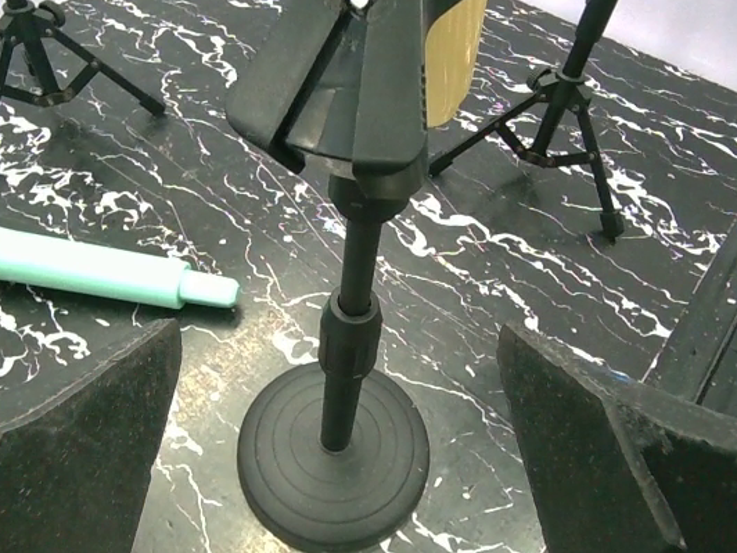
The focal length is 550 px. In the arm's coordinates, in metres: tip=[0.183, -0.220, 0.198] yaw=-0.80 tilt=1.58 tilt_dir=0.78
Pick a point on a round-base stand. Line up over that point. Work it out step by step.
Round-base stand: at (326, 503)
Where the gripper would land: (339, 335)
Error right in the picture ≈ 0.006 m, ignoring height (the point only appears left of the landing spot because of the viewpoint)
Error up in the picture ≈ 0.009 m, ignoring height (the point only appears below the landing spot because of the viewpoint)
Picture right, in the arm's axes = (cos(yaw), sin(yaw)) = (cos(-0.80), sin(-0.80)) = (0.697, -0.717)
Picture up, in the arm's axes = (-sin(yaw), cos(yaw)) = (0.717, 0.697)
Move = error right · picture right + error up · picture up = 0.006 · (0.697, -0.717) + 0.009 · (0.717, 0.697) = (0.011, 0.002) m
New position = tip + move = (0.183, -0.220) + (0.011, 0.002) = (0.194, -0.218) m
Distance to move = √(0.011² + 0.002²) = 0.011 m
Lined up to begin with (within 0.02 m)? 0.011 < 0.02, so yes
